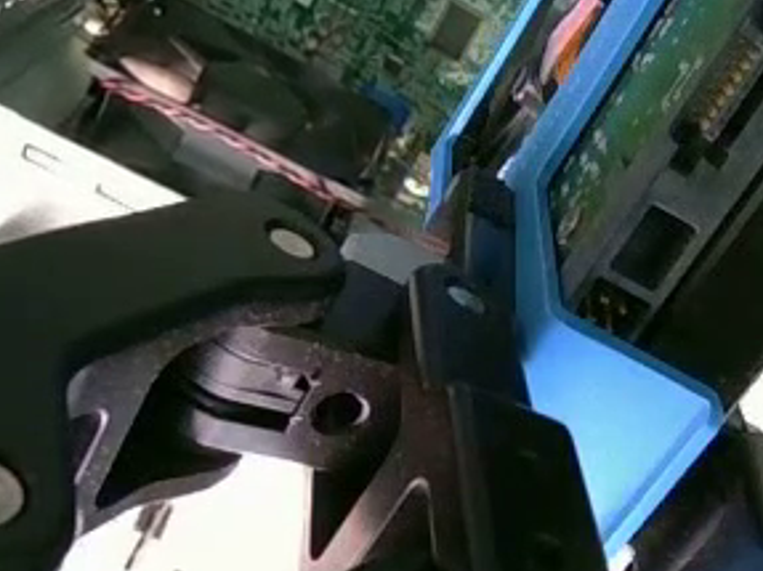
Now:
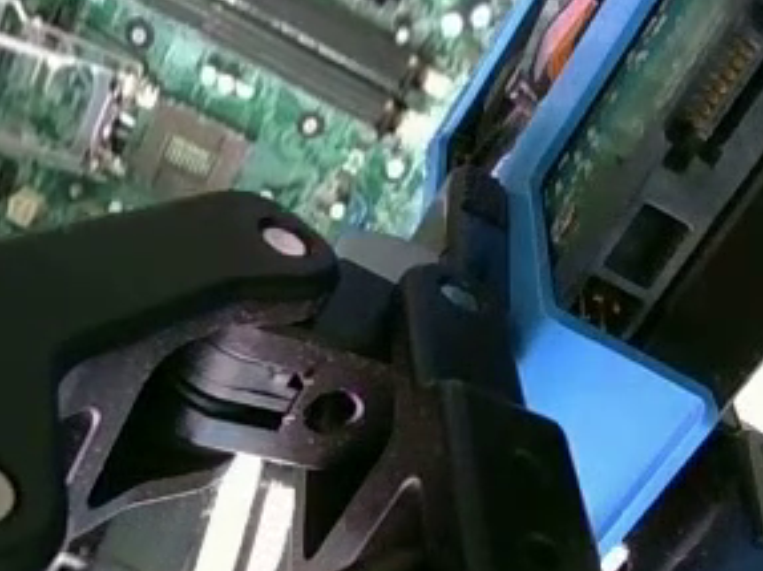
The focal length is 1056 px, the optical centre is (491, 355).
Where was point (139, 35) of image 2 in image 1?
out of view
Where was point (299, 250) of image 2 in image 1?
on the gripper
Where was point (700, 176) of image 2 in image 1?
moved
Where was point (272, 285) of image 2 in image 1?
on the gripper
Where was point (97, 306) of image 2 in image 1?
on the gripper
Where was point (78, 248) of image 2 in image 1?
on the gripper
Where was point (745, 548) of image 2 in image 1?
on the gripper
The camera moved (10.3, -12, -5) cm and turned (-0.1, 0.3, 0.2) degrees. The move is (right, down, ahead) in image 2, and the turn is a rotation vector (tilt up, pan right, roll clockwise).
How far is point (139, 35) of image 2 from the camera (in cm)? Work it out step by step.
In image 1: out of view, so can't triangulate
Estimated depth ≈ 41.3 cm
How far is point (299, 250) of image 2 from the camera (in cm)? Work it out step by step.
In image 1: it moves with the camera, so can't triangulate
Estimated depth ≈ 11.0 cm
